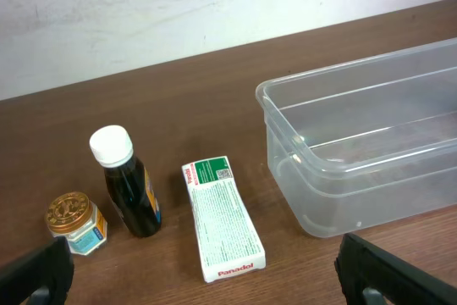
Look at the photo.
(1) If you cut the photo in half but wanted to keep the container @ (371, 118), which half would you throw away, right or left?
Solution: left
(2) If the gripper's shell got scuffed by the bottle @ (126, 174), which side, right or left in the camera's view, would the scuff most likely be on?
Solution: left
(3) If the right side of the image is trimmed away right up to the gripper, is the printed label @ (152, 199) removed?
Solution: no
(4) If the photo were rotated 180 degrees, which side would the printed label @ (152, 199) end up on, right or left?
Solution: right
